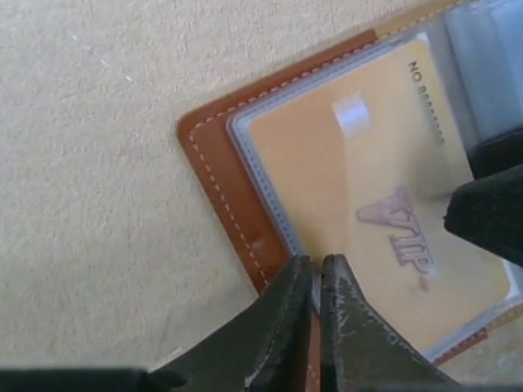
I need the distance between the fingertips and the golden card at (371, 165). Use centimeters. Leave out the unit. 3.1
